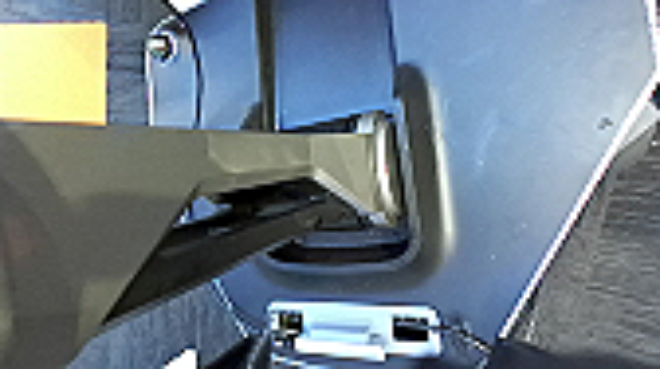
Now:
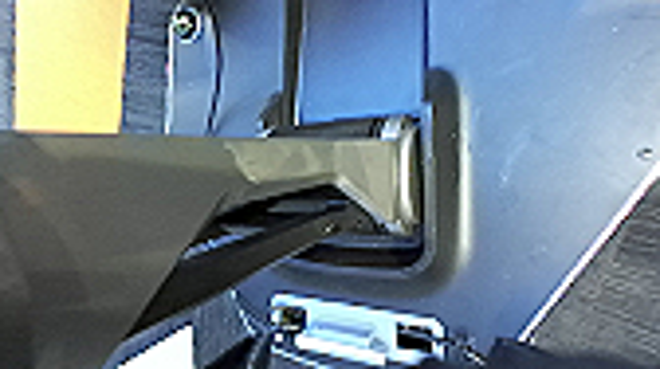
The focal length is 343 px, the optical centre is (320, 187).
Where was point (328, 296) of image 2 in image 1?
[322, 297]
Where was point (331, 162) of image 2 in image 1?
[307, 155]
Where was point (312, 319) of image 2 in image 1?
[308, 322]
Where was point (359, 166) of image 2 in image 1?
[335, 159]
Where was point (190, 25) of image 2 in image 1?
[166, 48]
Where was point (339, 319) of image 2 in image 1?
[335, 319]
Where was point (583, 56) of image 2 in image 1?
[538, 40]
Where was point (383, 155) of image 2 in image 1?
[358, 147]
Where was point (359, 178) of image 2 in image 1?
[336, 170]
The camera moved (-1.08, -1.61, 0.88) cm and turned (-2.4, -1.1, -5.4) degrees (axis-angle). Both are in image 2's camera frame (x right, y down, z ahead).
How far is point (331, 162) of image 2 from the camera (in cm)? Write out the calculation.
Match in image 1: (307, 155)
Lens distortion: small
Corrected for the turn = (307, 155) rotated by (2.4, 1.1, 5.4) degrees = (317, 140)
Shift in y = 140 - 162 = -22 px
Pixels from centre = 140 - 187 = -47 px
Depth = (focal length * move down - pixels from centre * move ahead) / shift = (343 * (-1.61) - (-47) * 0.88) / (-22) = (-552.23 - (-41.36)) / (-22) = -510.87 / (-22) = 23.2 cm
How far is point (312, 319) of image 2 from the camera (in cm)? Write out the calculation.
Match in image 1: (308, 322)
Lens distortion: small
Corrected for the turn = (308, 322) rotated by (2.4, 1.1, 5.4) degrees = (303, 304)
Shift in y = 304 - 319 = -15 px
Pixels from centre = 304 - 187 = 117 px
Depth = (focal length * move down - pixels from centre * move ahead) / shift = (343 * (-1.61) - 117 * 0.88) / (-15) = (-552.23 - 102.96) / (-15) = -655.19 / (-15) = 43.7 cm
